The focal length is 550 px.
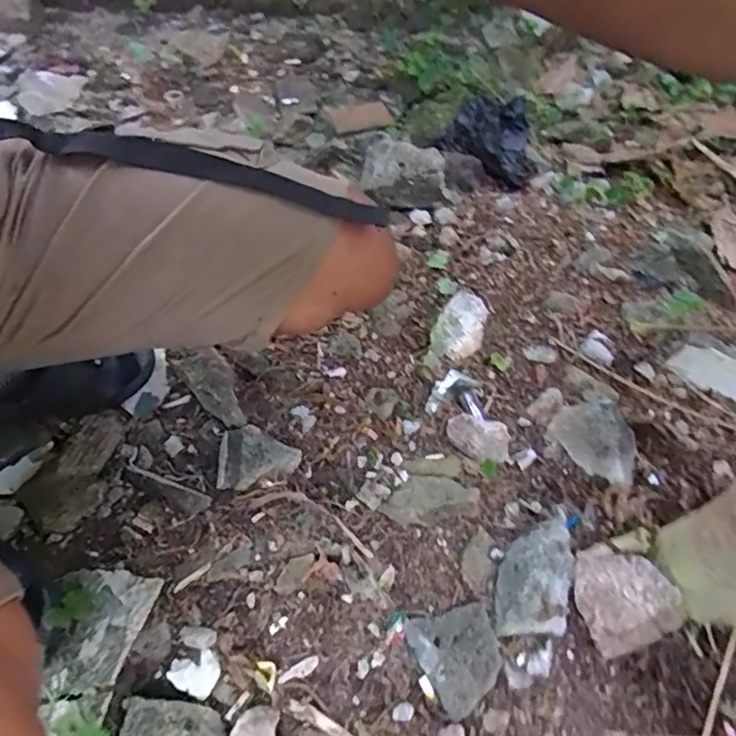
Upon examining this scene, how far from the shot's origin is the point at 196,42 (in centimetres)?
104.4

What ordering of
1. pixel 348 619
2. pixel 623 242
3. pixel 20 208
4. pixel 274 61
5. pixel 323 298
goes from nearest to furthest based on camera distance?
pixel 20 208
pixel 323 298
pixel 348 619
pixel 623 242
pixel 274 61

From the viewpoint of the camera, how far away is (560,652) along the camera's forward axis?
20.54 inches

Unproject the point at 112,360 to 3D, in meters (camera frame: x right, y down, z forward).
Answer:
(-0.294, -0.008, 0.636)

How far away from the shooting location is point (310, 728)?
485mm

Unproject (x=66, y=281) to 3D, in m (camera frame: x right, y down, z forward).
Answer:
(-0.229, -0.065, 0.419)

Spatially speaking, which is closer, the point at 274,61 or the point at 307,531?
the point at 307,531

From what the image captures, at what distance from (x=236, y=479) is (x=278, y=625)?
14.8 cm

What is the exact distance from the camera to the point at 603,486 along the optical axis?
0.605 meters

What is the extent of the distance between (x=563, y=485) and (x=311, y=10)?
3.343 feet

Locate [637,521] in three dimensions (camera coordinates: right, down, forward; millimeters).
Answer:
(284, 162, 581)

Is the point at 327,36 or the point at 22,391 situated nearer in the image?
the point at 22,391

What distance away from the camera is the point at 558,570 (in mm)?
541

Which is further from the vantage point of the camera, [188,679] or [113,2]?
[113,2]

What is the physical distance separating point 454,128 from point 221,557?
2.396 ft

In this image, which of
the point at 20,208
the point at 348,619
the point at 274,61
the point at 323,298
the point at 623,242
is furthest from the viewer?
the point at 274,61

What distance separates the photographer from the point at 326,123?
3.184 feet

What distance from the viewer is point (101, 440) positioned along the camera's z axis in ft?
2.032

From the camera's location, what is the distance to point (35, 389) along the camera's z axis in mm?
592

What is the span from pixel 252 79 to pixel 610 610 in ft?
3.337

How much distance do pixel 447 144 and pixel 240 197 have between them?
575mm

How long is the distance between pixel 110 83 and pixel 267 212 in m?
0.769

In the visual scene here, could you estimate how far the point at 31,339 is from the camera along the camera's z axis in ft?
1.410
